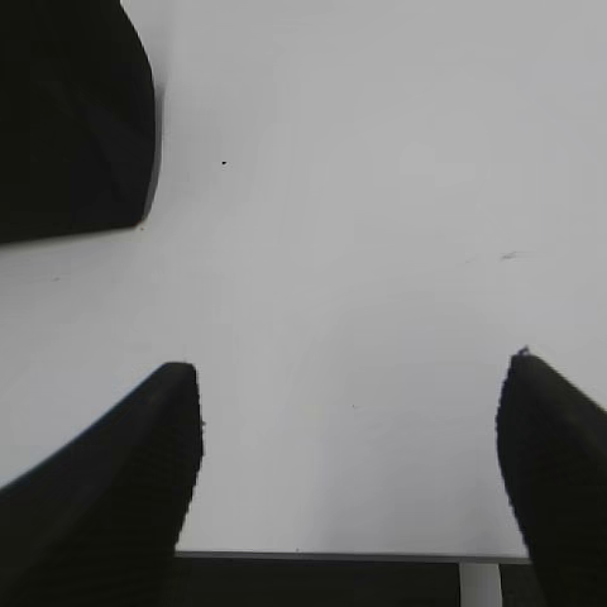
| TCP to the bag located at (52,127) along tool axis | 27.1 cm |
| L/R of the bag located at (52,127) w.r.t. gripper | left |
